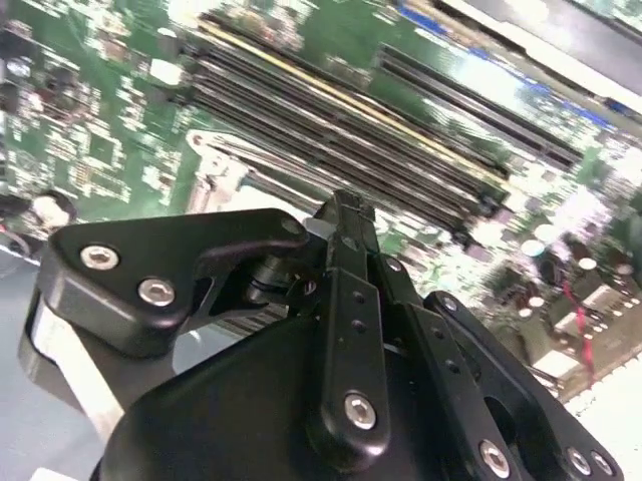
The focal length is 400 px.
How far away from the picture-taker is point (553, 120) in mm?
157

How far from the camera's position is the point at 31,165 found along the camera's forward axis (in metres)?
0.21

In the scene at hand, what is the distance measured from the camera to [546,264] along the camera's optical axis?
186mm

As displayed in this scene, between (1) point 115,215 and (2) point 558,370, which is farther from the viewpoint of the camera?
(1) point 115,215

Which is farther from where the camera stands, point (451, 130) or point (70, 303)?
point (451, 130)

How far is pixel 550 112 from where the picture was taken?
155 mm

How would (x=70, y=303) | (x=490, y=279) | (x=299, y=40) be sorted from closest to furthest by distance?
(x=70, y=303) → (x=299, y=40) → (x=490, y=279)

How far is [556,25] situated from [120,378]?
10.8 centimetres

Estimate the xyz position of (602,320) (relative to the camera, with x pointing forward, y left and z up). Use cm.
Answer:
(18.4, -13.3, -3.8)

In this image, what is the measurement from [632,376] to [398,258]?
109 mm

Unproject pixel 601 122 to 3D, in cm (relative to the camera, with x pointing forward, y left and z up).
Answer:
(15.4, -11.1, 4.6)

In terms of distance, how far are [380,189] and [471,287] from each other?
0.240 ft

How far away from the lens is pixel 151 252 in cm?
7.7

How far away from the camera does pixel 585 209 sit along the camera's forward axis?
0.17 metres

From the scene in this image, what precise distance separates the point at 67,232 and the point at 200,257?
0.079ft

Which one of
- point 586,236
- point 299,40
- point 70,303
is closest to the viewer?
point 70,303

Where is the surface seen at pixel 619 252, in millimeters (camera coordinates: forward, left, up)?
(180, -138, -6)

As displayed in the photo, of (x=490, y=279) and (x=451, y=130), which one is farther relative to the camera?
(x=490, y=279)

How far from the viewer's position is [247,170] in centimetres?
18.5

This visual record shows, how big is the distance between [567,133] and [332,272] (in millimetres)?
124

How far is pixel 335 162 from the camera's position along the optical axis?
0.18 m

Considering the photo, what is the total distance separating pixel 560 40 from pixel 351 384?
0.273 ft

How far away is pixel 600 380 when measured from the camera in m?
0.18
